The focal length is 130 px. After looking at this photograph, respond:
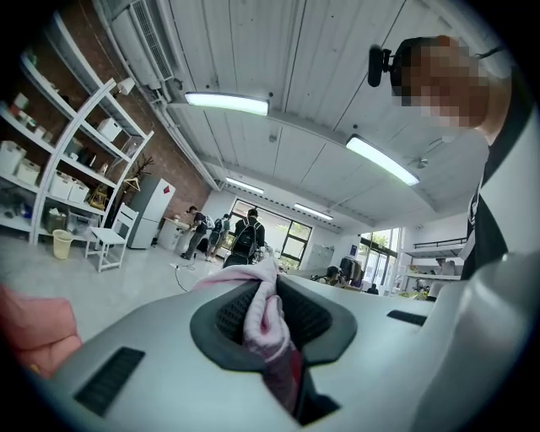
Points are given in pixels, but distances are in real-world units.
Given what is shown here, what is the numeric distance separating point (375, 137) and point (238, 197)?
4612mm

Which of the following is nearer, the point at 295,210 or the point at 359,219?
the point at 359,219

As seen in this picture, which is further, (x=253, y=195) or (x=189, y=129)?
(x=253, y=195)

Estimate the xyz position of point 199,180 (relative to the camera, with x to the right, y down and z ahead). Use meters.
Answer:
(-2.694, -1.321, 4.482)

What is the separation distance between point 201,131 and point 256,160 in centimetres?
157.8

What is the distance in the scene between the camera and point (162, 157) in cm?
249.6

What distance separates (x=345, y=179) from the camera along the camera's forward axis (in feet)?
8.21

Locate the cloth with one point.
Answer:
[265, 318]

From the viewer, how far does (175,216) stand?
3.85m

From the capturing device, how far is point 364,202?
9.716ft

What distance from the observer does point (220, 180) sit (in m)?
4.96

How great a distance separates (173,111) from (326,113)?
3225 mm

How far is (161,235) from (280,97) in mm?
4415

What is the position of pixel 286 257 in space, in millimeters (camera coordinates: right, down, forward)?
(647, 1668, 4731)

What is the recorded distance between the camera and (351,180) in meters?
2.44

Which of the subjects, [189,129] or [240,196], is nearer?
[189,129]

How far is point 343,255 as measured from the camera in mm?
4664

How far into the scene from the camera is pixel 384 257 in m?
4.09
